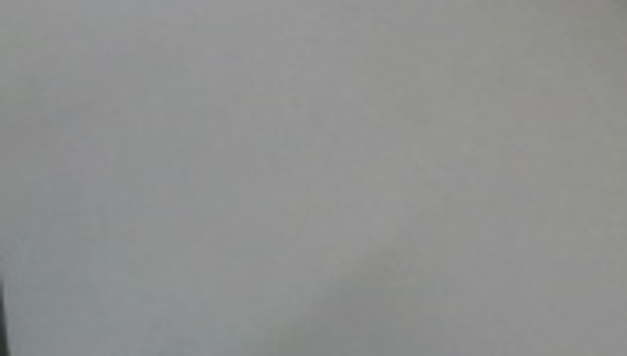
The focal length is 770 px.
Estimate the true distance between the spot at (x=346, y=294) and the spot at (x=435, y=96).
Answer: ~6.3 cm
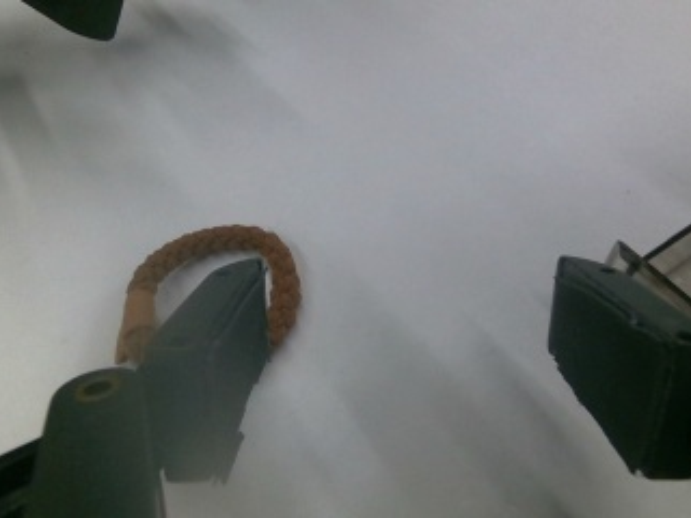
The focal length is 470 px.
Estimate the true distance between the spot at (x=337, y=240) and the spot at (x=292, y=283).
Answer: ~2.3 cm
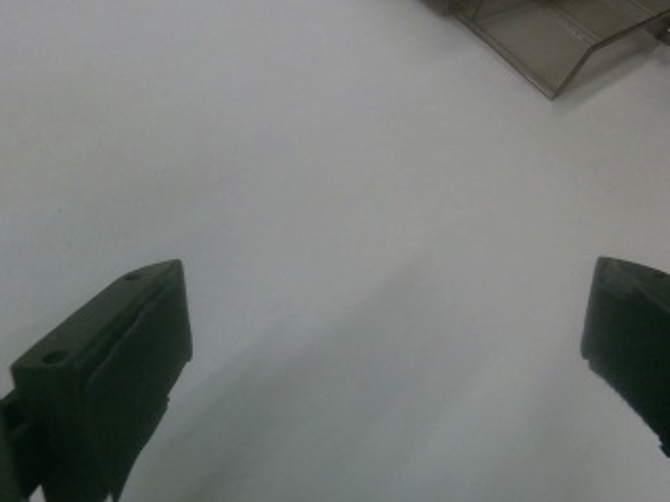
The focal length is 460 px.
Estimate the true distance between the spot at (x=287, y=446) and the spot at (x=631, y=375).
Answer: ~8.3 cm
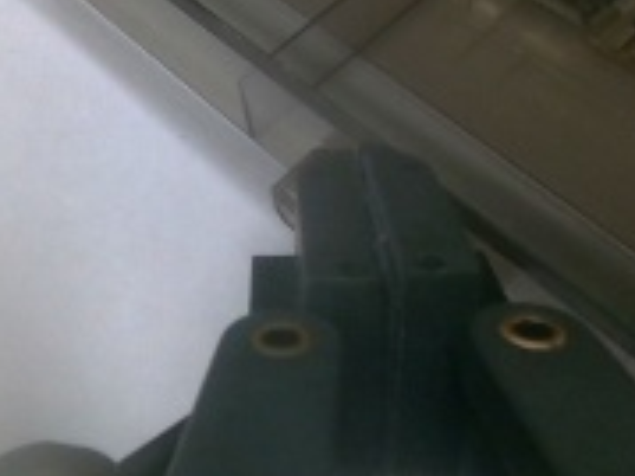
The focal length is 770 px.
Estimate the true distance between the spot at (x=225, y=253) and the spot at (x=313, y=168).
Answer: ~4.4 cm
